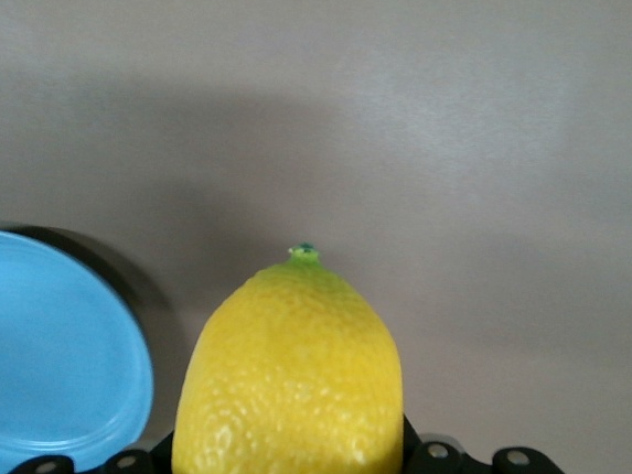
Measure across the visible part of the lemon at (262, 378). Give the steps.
Real span ≈ 5.5 cm
Edge pixels: (185, 378), (400, 378)
Span in the image = 400 - 185 = 215 px
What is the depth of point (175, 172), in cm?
27.2
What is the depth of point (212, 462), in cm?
9.1
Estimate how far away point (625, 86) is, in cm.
25.7
